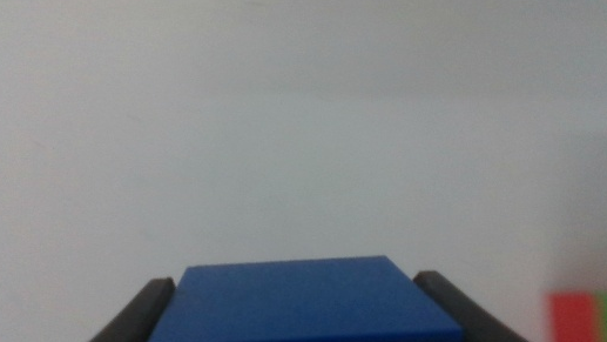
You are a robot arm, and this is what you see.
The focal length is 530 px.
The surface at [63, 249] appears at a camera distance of 28.8 centimetres.
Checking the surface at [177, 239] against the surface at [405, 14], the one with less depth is the surface at [177, 239].
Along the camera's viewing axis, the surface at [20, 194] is 29.1 centimetres out.
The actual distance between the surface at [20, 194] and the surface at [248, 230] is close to 12.8 centimetres.
